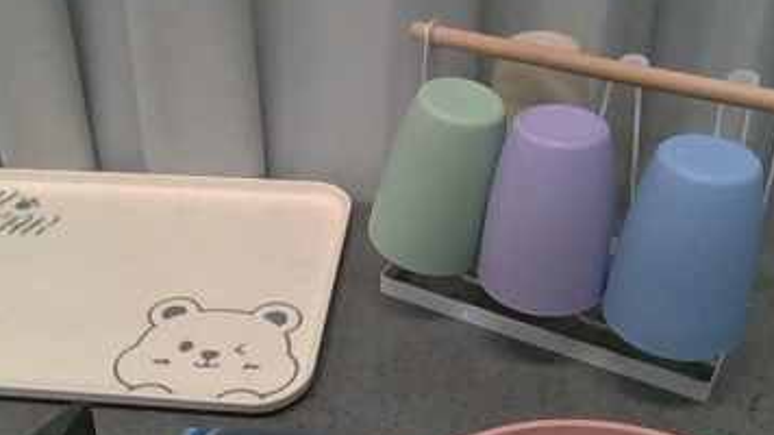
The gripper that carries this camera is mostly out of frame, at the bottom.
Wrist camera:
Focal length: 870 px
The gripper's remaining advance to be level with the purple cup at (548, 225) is 33.9 cm.
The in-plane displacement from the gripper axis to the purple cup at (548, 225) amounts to 9.2 cm right and 16.7 cm down.
